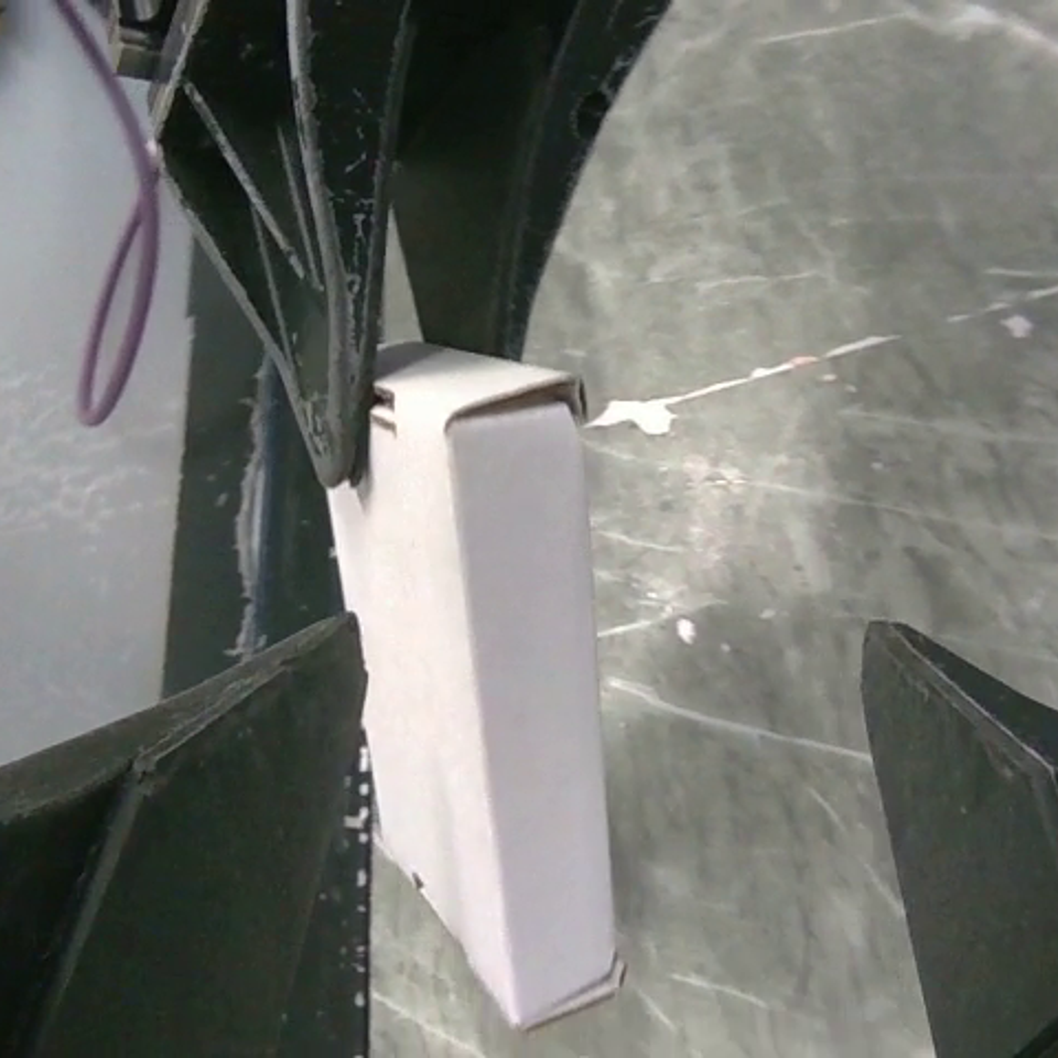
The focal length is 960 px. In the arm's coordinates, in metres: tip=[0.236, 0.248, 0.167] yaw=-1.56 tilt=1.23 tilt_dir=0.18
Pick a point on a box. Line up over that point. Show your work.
Box: pixel (459, 519)
Spot straight below the gripper: (864, 740)
Offset right in the picture ≈ -0.025 m
Offset up in the picture ≈ 0.021 m
Picture right, in the arm's axes = (cos(yaw), sin(yaw)) = (cos(-1.56), sin(-1.56)) = (0.011, -1.000)
Picture up, in the arm's axes = (-sin(yaw), cos(yaw)) = (1.000, 0.011)
Move = offset right × picture right + offset up × picture up = -0.025 × (0.011, -1.000) + 0.021 × (1.000, 0.011) = (0.021, 0.025) m
New position = tip + move = (0.236, 0.248) + (0.021, 0.025) = (0.257, 0.273) m
Length of the move = √(0.021² + 0.025²) = 0.033 m
Lined up before the move (within 0.02 m)? 0.033 ≥ 0.02, so no
